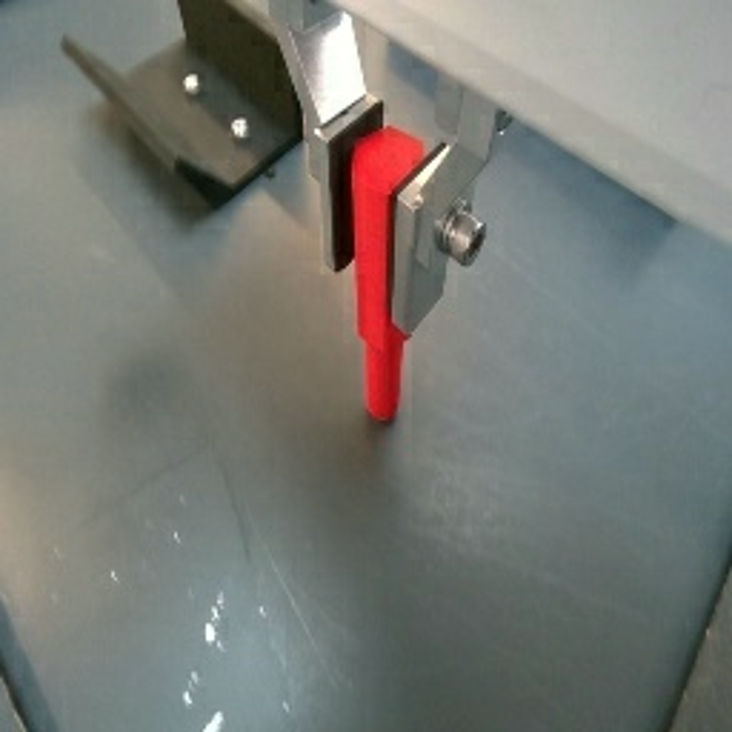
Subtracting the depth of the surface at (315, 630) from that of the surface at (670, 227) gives nine centimetres.
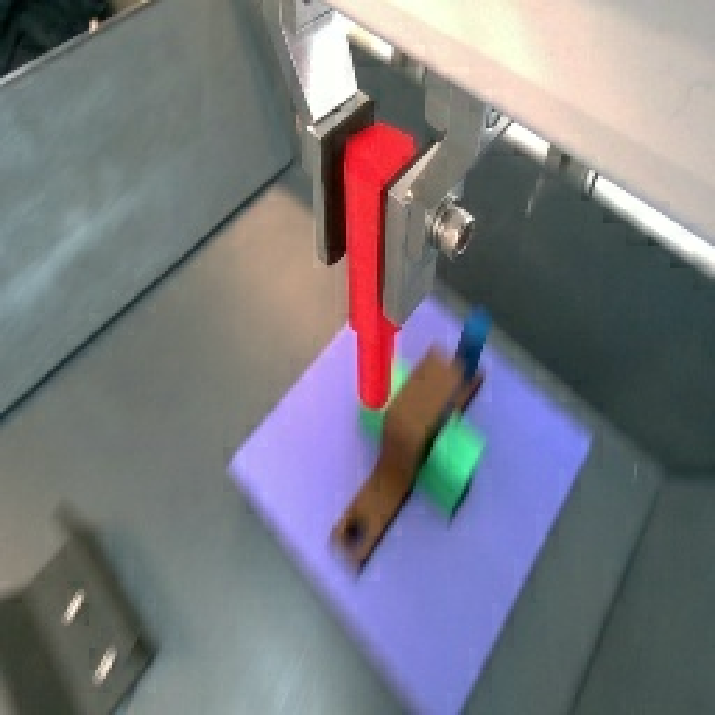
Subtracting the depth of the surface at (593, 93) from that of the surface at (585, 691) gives twenty-nine centimetres.
